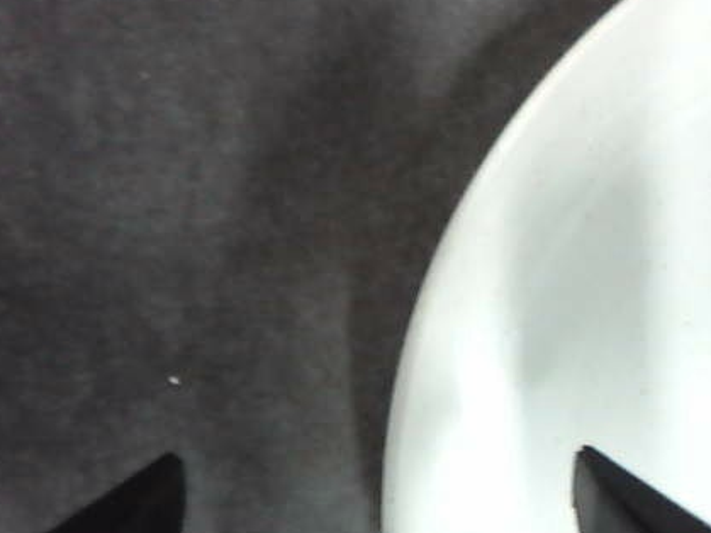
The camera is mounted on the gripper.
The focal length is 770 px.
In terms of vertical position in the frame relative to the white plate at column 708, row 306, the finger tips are further down.
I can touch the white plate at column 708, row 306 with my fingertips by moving 6 centimeters to the right, 2 centimeters up and 3 centimeters forward.
